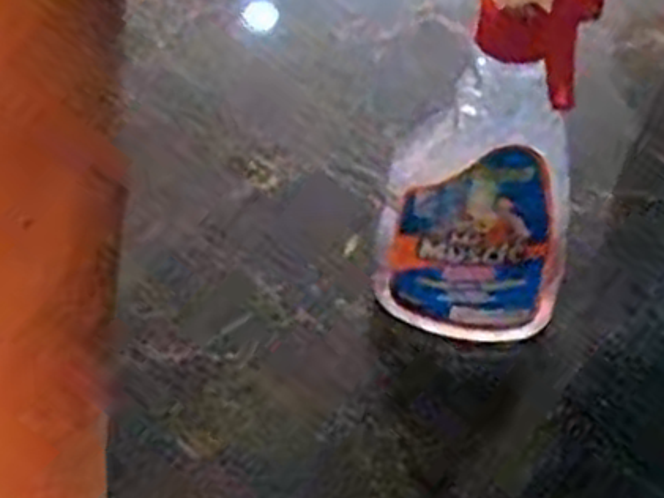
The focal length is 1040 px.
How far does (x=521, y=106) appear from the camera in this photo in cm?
43.4

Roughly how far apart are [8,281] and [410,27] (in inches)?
17.58

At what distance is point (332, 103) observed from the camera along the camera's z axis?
2.112ft

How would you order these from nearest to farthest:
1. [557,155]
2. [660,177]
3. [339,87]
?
[557,155] → [660,177] → [339,87]

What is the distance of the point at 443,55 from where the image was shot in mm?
677

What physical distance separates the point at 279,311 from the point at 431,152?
0.12 meters

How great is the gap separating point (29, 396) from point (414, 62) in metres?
0.42

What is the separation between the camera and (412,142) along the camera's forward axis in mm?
477

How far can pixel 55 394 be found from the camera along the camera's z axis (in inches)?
12.44

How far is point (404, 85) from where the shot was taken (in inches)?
25.66

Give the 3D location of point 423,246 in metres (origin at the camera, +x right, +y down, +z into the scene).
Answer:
(0.043, -0.001, 0.488)

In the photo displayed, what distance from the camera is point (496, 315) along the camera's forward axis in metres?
0.51

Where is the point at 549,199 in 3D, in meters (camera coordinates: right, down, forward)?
(0.097, -0.022, 0.459)

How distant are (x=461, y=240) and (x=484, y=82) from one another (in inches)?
3.05

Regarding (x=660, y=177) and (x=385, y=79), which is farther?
(x=385, y=79)

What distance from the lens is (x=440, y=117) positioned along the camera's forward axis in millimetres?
467

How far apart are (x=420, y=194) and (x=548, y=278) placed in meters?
0.08

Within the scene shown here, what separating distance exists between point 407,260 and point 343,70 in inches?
8.48

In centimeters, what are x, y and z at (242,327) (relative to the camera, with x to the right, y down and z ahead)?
(-4.4, 3.8, 51.9)

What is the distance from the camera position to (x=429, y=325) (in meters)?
0.52

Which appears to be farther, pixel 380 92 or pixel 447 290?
pixel 380 92

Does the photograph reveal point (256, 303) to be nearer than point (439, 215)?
No

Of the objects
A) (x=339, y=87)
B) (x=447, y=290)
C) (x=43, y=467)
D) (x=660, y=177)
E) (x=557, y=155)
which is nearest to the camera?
(x=43, y=467)
